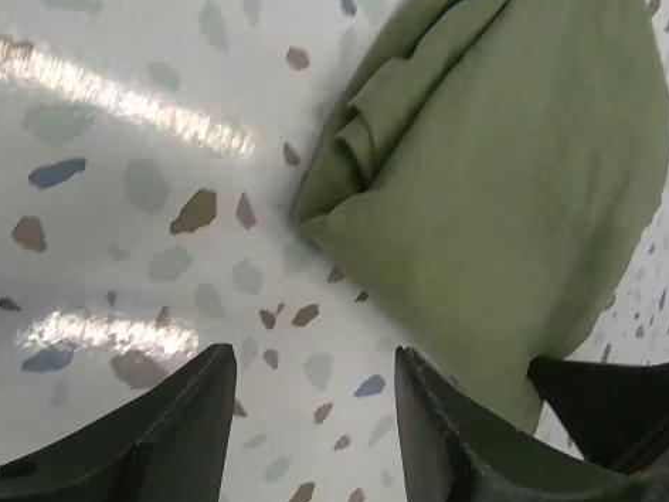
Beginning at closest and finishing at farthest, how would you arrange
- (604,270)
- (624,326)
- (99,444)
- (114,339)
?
(99,444), (114,339), (604,270), (624,326)

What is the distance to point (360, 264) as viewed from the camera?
0.746 ft

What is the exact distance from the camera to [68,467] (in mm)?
71

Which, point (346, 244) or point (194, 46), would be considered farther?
point (346, 244)

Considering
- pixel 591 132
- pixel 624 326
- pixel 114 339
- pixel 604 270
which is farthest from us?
pixel 624 326

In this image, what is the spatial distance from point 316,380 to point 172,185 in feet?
0.36

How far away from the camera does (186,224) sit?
19.2 cm

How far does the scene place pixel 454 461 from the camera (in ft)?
0.25

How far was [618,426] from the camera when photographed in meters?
0.29

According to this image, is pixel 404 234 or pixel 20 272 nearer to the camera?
pixel 20 272

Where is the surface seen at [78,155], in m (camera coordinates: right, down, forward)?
(-0.076, -0.029, 0.166)

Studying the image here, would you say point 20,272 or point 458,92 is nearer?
point 20,272

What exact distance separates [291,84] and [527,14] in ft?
0.43

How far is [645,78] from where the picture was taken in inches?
13.43

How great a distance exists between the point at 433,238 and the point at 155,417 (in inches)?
6.95

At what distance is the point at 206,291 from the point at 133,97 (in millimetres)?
71

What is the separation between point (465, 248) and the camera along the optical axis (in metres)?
0.27

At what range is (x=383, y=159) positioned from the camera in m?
0.23

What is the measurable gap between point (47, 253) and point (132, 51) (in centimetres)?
6.6

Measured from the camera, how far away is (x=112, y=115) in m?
0.17

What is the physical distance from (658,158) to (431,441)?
0.35 metres

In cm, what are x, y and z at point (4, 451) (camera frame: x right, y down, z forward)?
(-10.3, 6.2, 17.0)

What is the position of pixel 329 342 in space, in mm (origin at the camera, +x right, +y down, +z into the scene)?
(-2, 41, 246)
